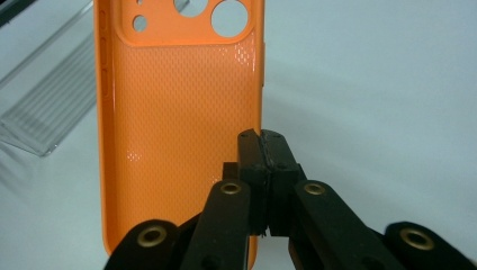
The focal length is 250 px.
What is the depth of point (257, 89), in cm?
9.0
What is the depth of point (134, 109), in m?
0.102
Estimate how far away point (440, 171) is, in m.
0.174
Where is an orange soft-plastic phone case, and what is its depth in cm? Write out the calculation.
Pixel: (179, 73)
Edges: (99, 126), (260, 126)
Size in the image = 260 − 99 = 161 px
Real size ≈ 6.4 cm
Distance from the camera = focal length × real size / size in the image = 250 × 6.4 / 161 = 9.9 cm
